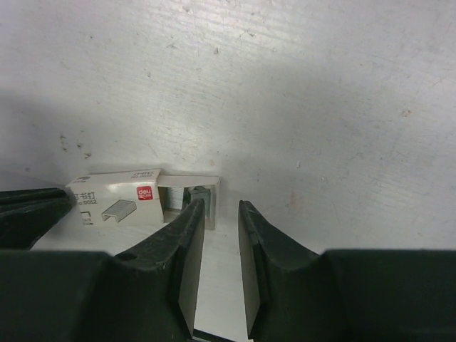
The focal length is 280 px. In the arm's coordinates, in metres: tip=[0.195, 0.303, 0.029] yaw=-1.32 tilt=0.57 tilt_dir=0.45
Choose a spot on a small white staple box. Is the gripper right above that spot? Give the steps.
Small white staple box: pixel (141, 197)
Going straight down, the gripper lands at: (226, 188)
Offset right in the image ~ -0.047 m
Offset up in the image ~ 0.000 m
Image right, in the arm's axes = (cos(yaw), sin(yaw)) = (cos(-1.32), sin(-1.32)) = (0.248, -0.969)
Image up, in the arm's axes = (-sin(yaw), cos(yaw)) = (0.969, 0.248)
Move = offset right * image right + offset up * image up = -0.047 * (0.248, -0.969) + 0.000 * (0.969, 0.248) = (-0.012, 0.046) m
Target = tip + move = (0.195, 0.303) + (-0.012, 0.046) = (0.183, 0.349) m
Distance to move = sqrt((-0.012)**2 + 0.046**2) = 0.048 m
Lined up (within 0.02 m)? 0.048 >= 0.02, so no
